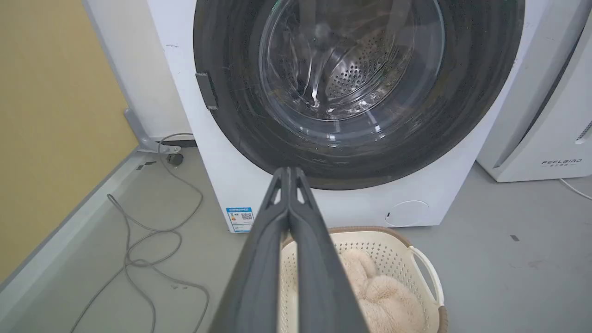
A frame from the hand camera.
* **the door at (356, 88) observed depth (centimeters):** 44.6
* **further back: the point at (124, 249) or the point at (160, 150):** point at (160, 150)
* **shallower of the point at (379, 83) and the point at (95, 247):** point at (379, 83)
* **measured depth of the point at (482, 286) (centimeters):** 51.9
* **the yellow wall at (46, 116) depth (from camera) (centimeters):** 64.1
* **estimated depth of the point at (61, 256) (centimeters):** 67.9
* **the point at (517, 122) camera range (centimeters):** 66.4
